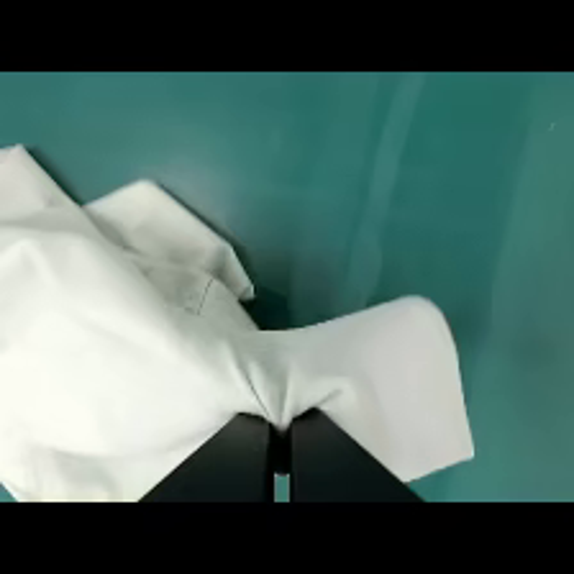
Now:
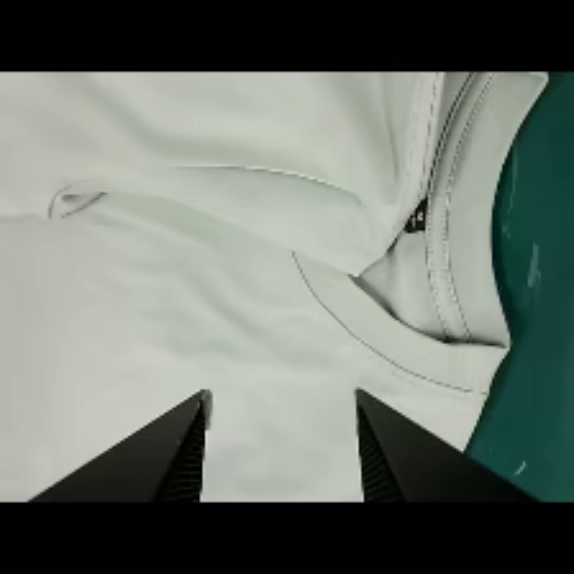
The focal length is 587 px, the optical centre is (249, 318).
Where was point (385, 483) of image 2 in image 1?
on the gripper
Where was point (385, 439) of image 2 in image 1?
on the gripper
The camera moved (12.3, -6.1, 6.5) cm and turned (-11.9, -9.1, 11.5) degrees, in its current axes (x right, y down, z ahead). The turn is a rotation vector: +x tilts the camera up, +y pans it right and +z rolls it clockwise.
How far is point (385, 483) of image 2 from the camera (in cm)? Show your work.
Match in image 1: it moves with the camera, so can't triangulate
Depth ≈ 14.9 cm
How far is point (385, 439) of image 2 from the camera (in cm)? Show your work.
Match in image 1: it moves with the camera, so can't triangulate
Depth ≈ 14.7 cm
